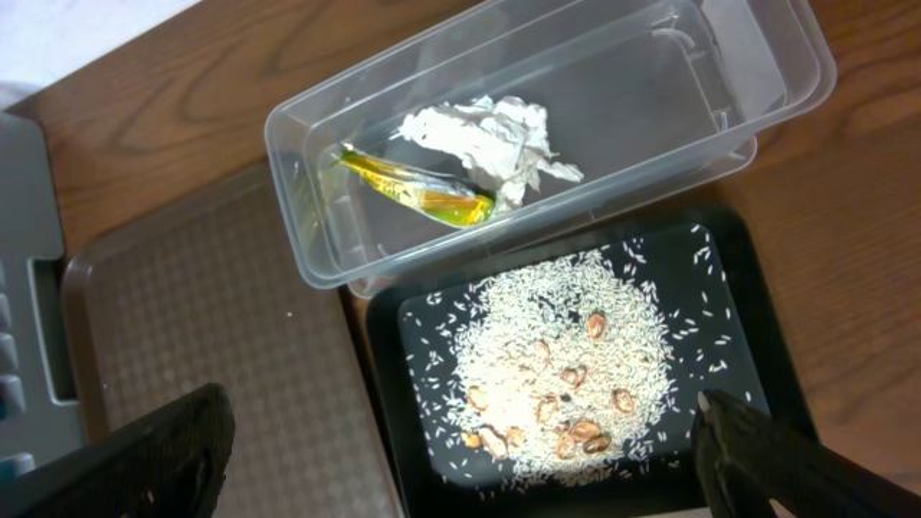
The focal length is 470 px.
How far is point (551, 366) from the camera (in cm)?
35.3
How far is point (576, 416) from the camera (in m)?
0.346
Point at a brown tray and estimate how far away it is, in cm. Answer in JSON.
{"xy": [193, 308], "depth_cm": 44.1}
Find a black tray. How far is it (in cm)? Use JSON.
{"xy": [759, 379], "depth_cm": 31.7}
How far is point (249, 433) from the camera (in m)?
0.416
